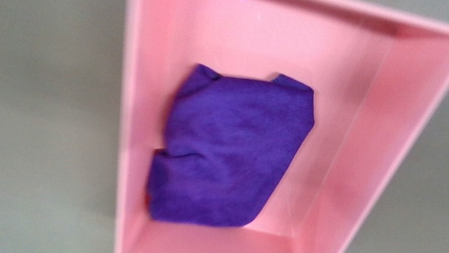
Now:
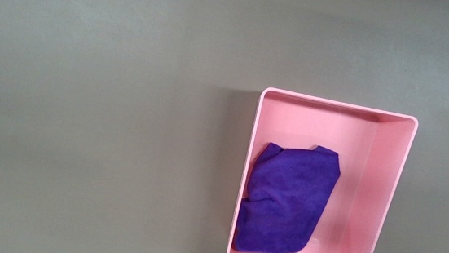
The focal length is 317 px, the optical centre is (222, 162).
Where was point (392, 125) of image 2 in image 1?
[420, 44]
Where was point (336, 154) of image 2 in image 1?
[311, 91]
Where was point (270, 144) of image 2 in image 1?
[198, 66]
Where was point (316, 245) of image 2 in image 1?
[272, 218]
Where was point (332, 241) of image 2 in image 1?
[295, 214]
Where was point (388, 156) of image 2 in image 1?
[397, 105]
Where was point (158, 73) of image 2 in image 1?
out of view
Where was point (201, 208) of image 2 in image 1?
[103, 159]
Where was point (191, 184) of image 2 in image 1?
[81, 123]
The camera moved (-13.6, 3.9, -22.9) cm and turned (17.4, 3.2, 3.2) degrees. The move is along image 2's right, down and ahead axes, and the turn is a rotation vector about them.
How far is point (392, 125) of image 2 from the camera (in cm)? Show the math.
In image 1: (420, 44)
Lens distortion: small
Without the rotation = (420, 44) rotated by (-17.4, -3.2, -3.2) degrees = (381, 138)
Parallax in y = 138 − 125 = 13 px
Pixels from centre = 138 − 162 = -24 px
Depth = (focal length × move down − pixels from centre × move ahead) ÷ parallax = (317 × 3.9 − (-24) × (-22.9)) ÷ 13 = (1236.3 − 549.6) ÷ 13 = 686.7 ÷ 13 = 52.8 cm
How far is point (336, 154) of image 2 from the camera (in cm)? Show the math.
In image 1: (311, 91)
Lens distortion: small
Without the rotation = (311, 91) rotated by (-17.4, -3.2, -3.2) degrees = (289, 185)
Parallax in x = 289 − 336 = -47 px
Pixels from centre = 289 − 222 = 67 px
Depth = (focal length × move right − pixels from centre × move ahead) ÷ parallax = (317 × (-13.6) − 67 × (-22.9)) ÷ (-47) = (-4311.2 − (-1534.3)) ÷ (-47) = -2776.9 ÷ (-47) = 59.1 cm
